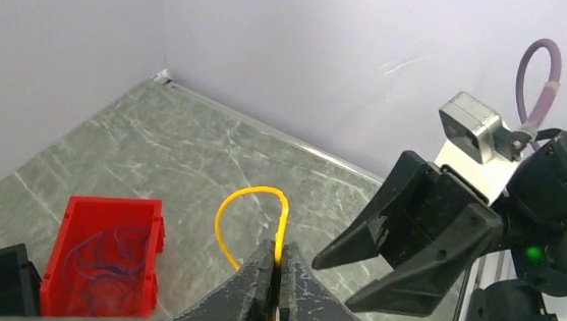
Which of pixel (270, 253) and pixel (391, 100) is at the greater distance from the camera?
Pixel (391, 100)

Need the closer of pixel (161, 243) and pixel (350, 107) to the camera.
Pixel (161, 243)

I'd like the distance from the camera to pixel (211, 124). (in centimeters)
About 85.7cm

Which of pixel (161, 297) and pixel (350, 211) is the camera farther from?
Pixel (350, 211)

Straight-line distance, pixel (270, 253) to pixel (350, 107)? (in centimeters)
About 70.4cm

Report the point-to-point distance between pixel (211, 124) and pixel (391, 100). (in centimeters)
About 34.0cm

